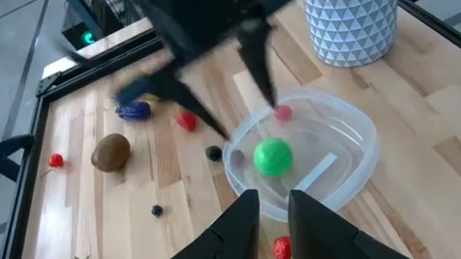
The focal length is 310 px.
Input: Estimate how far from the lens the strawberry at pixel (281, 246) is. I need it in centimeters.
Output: about 33.1cm
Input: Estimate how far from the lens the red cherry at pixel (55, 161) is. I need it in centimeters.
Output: about 55.5cm
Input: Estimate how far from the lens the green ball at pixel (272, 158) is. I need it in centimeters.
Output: about 38.7cm
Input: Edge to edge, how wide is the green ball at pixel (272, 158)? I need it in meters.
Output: about 0.047m
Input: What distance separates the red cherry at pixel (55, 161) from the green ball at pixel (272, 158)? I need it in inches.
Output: about 16.2in
